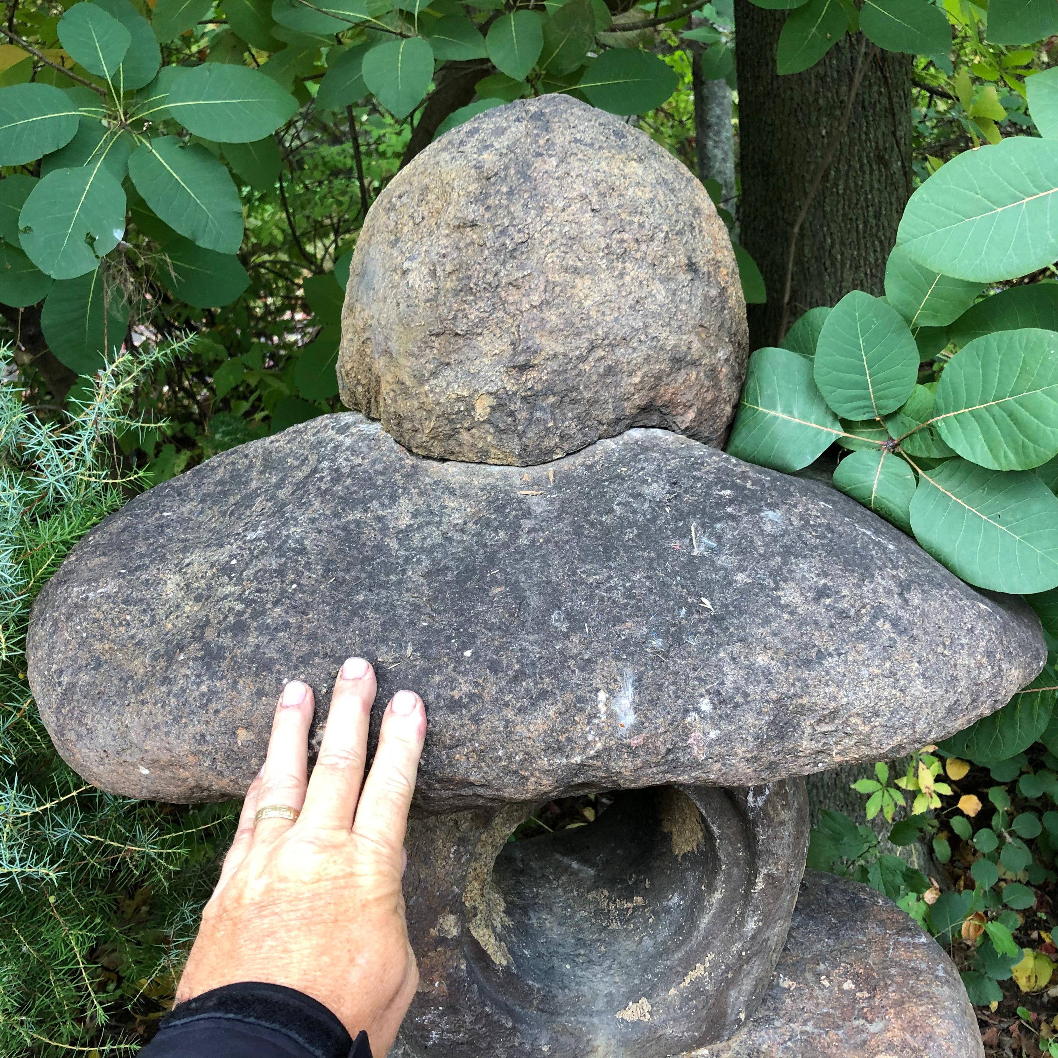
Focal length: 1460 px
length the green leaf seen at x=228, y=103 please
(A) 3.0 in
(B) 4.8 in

A

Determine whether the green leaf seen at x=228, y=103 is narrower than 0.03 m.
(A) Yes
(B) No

B

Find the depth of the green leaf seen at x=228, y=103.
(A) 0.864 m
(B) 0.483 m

A

